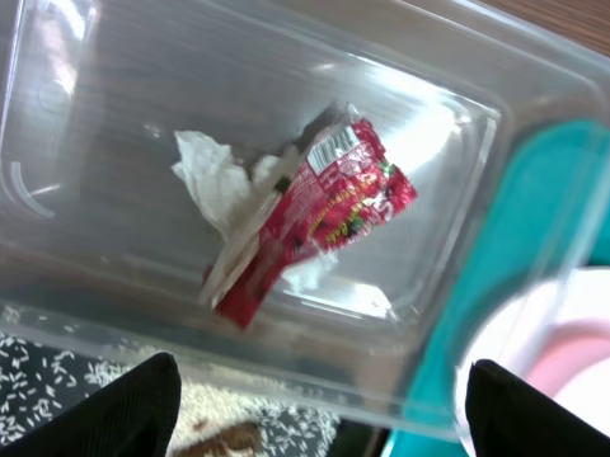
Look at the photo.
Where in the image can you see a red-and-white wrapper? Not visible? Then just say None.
(x=318, y=217)

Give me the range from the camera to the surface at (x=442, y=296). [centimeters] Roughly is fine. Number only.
29

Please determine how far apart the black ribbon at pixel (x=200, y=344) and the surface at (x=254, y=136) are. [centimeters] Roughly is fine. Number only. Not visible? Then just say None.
None

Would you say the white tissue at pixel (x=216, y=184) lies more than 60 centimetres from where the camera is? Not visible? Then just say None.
no

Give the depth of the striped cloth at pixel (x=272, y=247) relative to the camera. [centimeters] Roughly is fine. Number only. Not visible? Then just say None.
None

